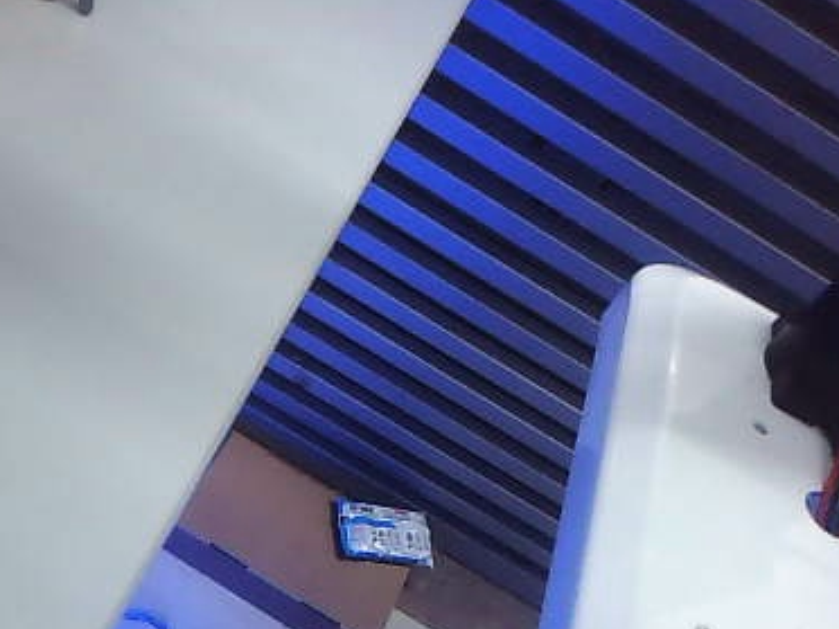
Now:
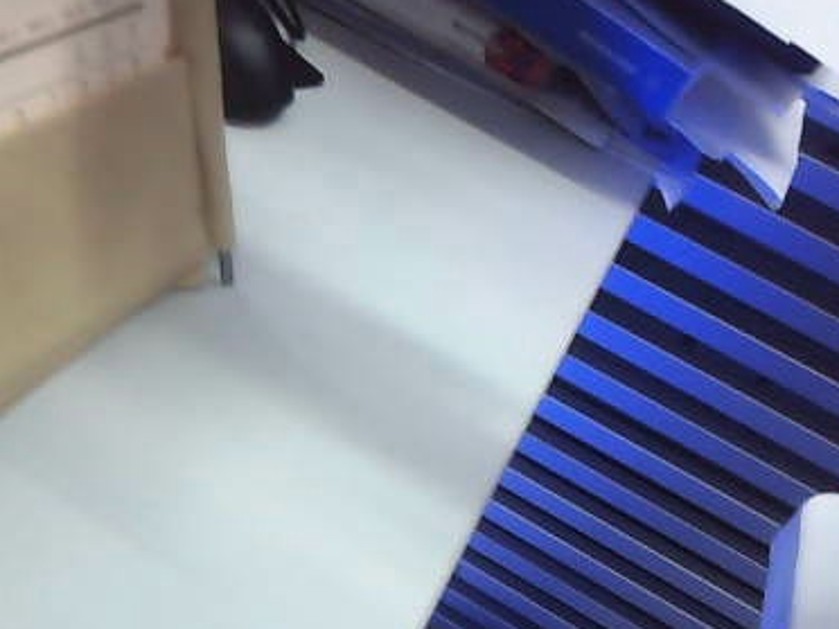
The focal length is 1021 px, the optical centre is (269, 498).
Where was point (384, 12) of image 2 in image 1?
out of view
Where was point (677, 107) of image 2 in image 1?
out of view
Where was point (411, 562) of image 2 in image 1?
[232, 324]
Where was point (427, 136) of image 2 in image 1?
out of view
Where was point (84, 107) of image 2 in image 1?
out of view
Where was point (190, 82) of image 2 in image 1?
out of view
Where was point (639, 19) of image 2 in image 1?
out of view
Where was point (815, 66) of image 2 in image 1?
out of view
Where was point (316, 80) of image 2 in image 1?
out of view
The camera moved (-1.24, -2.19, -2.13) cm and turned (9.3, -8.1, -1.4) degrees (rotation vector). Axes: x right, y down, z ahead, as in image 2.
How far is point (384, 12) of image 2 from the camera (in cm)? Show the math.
Same point in image 1: out of view, so can't triangulate
Depth ≈ 56.8 cm
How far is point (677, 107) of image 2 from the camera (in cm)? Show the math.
Same point in image 1: out of view, so can't triangulate
Depth ≈ 52.1 cm
